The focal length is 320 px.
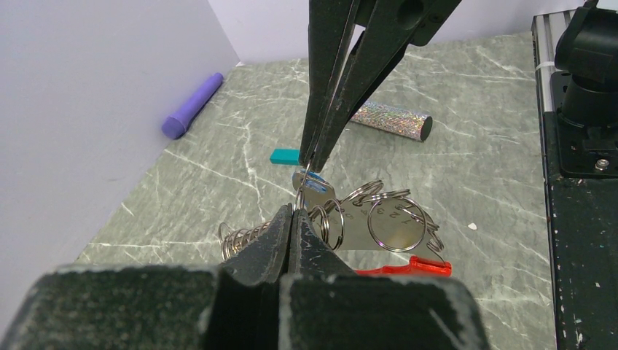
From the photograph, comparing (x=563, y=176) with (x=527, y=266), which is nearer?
(x=527, y=266)

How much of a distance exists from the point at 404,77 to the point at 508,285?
0.413 m

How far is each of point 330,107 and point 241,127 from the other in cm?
56.2

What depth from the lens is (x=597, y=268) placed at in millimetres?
301

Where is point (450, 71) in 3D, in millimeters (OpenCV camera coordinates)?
(258, -193, 569)

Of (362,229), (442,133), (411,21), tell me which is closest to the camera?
(411,21)

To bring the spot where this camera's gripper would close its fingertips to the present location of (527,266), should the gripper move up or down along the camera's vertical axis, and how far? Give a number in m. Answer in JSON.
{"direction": "down", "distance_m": 0.075}

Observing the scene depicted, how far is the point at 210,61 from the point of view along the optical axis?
2.700 feet

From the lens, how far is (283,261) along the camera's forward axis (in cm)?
8.6

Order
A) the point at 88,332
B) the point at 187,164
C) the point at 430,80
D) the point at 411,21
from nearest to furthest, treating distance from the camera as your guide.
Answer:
the point at 88,332
the point at 411,21
the point at 430,80
the point at 187,164

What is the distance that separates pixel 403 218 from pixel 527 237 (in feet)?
0.949

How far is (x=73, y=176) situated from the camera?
1.850 feet

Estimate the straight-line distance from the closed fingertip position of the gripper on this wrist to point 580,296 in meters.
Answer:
0.312

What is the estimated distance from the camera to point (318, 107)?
5.20 inches

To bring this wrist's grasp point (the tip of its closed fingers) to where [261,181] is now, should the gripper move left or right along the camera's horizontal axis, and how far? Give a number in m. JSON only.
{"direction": "left", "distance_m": 0.073}

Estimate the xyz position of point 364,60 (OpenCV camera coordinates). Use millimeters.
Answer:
(21, -43, 115)

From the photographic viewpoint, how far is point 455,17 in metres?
0.628

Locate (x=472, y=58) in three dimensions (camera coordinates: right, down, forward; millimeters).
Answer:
(300, -216, 570)

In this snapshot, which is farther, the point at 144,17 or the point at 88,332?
the point at 144,17

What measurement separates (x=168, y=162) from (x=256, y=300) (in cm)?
69.8

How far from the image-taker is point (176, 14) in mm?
723

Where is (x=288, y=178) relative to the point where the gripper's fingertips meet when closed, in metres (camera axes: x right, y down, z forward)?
(-0.026, -0.015, 0.374)

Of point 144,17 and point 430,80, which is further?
point 144,17

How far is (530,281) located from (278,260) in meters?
0.336

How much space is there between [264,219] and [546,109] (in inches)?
17.06

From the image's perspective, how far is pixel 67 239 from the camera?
56.2 centimetres

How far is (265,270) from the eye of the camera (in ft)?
0.255
